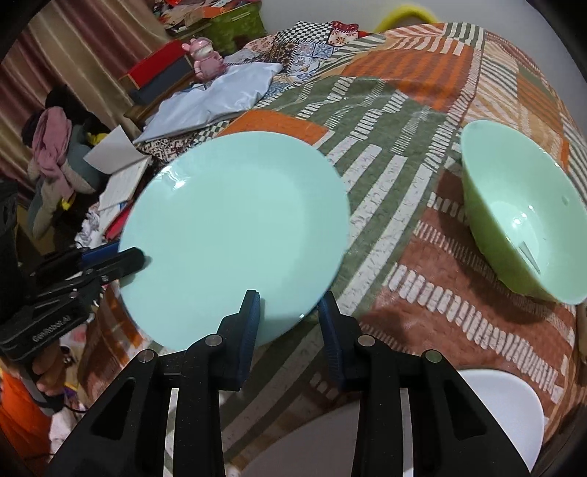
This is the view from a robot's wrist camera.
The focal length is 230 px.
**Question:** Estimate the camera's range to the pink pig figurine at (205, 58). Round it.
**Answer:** About 60 cm.

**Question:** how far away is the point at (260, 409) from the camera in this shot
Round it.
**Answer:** About 10 cm.

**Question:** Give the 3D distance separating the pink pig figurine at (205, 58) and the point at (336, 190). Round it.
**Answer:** About 87 cm.

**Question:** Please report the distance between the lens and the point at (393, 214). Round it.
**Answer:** About 14 cm.

